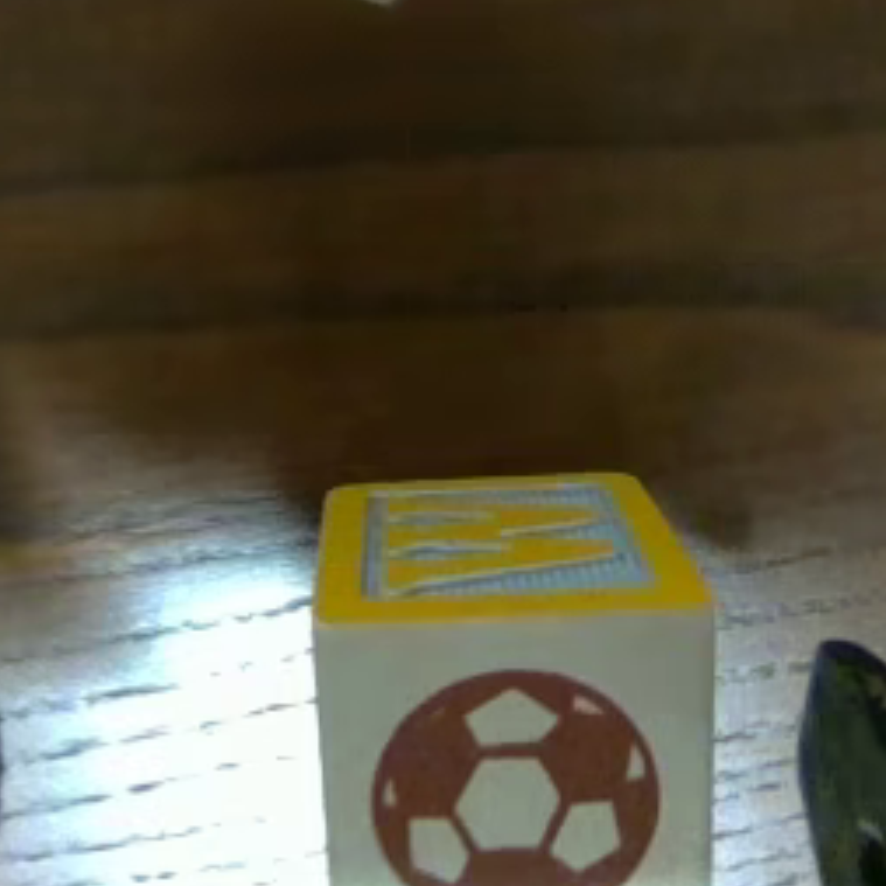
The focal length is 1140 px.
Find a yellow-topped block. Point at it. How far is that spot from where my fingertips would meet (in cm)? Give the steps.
Where the fingertips would meet: pixel (375, 748), depth ≈ 9.5 cm
Yellow-topped block: pixel (513, 723), depth ≈ 8.3 cm
Ahead = object depth − fingertip depth = 8.3 − 9.5 = -1.2 cm
Right of the fingertips ≈ 1.0 cm
Down from the fingertips ≈ -0.6 cm
Distance = √(ahead² + right² + down²) = √((-1.2)² + 1.0² + (-0.6)²) = 1.7 cm
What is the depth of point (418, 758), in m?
0.084
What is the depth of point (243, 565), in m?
0.113
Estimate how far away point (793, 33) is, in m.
0.103
